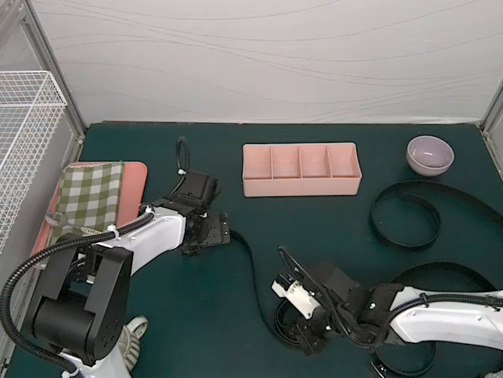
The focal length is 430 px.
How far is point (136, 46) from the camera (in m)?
1.036
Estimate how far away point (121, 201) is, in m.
1.066
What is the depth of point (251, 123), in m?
1.260
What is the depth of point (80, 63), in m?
1.099
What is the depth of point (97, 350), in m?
0.472
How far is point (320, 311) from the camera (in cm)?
69.4
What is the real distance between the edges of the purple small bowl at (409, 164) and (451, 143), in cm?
13.3
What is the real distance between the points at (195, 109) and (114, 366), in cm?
76.3
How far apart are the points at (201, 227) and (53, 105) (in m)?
0.352
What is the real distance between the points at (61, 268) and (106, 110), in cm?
80.8
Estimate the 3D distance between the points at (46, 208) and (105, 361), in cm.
66.2
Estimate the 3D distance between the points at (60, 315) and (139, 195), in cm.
60.5
